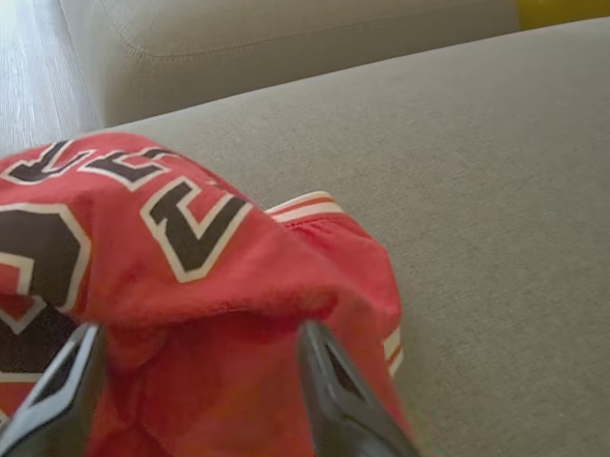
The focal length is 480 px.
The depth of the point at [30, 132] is 94 centimetres.
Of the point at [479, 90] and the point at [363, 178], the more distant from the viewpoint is the point at [479, 90].
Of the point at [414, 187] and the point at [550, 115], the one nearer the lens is the point at [414, 187].
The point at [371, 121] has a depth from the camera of 40 centimetres.
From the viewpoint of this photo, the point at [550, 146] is 39 centimetres away.
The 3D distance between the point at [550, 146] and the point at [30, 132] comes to 95 centimetres.
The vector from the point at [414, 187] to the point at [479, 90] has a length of 16 centimetres.
